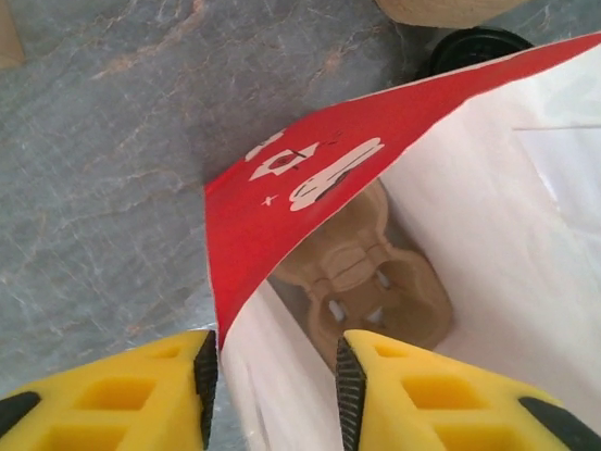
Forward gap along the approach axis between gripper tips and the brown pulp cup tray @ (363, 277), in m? around 0.206 meters
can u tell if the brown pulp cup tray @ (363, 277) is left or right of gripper right
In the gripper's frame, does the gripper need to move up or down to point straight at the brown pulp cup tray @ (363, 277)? down
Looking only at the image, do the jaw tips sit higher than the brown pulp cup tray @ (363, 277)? no
